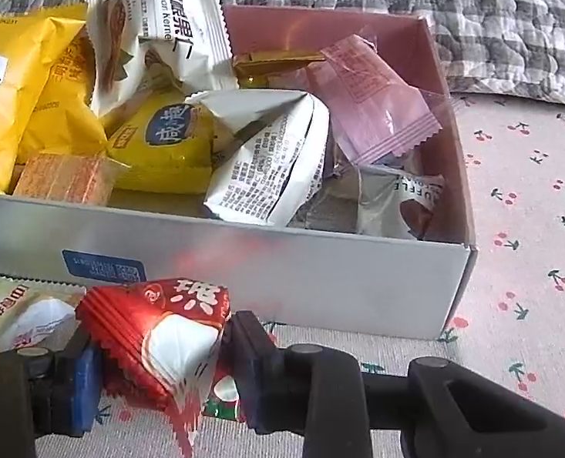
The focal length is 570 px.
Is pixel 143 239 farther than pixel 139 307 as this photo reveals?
Yes

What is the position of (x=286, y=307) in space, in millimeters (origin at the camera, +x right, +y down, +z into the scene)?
(2, 27, 200)

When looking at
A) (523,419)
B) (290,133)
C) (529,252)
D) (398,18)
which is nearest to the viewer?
(523,419)

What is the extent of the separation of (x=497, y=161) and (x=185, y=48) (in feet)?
0.565

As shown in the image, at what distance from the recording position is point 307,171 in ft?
0.733

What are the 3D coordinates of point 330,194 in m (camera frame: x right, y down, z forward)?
(0.019, -0.014, 0.229)

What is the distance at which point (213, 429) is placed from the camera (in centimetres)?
17.0

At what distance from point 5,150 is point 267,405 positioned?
0.570ft

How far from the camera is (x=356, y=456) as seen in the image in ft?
0.225

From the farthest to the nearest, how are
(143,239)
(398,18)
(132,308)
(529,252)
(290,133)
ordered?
(398,18)
(529,252)
(290,133)
(143,239)
(132,308)

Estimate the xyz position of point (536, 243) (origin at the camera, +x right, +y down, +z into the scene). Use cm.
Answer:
(11.6, 0.8, 24.3)

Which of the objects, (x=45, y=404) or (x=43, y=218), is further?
(x=43, y=218)

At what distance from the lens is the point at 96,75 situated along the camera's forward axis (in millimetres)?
255

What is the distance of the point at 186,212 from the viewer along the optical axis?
24.5 centimetres

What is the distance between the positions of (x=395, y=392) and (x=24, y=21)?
0.748 ft

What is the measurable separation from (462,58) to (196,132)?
0.186 meters

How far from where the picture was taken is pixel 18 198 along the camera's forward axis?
0.186 m

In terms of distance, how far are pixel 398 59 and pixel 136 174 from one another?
0.176m

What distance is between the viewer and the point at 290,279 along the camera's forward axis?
191 mm

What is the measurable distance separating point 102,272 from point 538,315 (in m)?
0.169

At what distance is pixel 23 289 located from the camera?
19.5 centimetres

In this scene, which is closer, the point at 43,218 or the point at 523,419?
the point at 523,419

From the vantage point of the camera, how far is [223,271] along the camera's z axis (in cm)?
19.2
